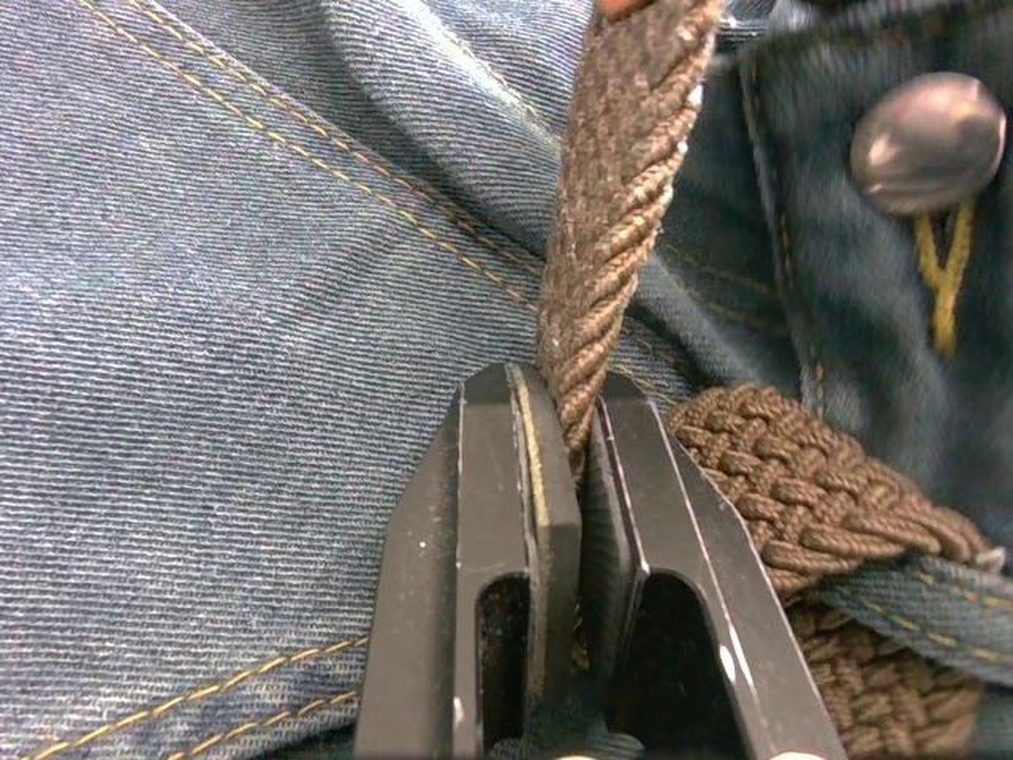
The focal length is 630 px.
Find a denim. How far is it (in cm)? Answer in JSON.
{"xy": [276, 209], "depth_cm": 10.3}
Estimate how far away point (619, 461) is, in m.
0.066
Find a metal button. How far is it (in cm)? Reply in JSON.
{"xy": [926, 149], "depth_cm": 8.5}
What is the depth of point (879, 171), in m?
0.089
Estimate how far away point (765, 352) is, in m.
0.105
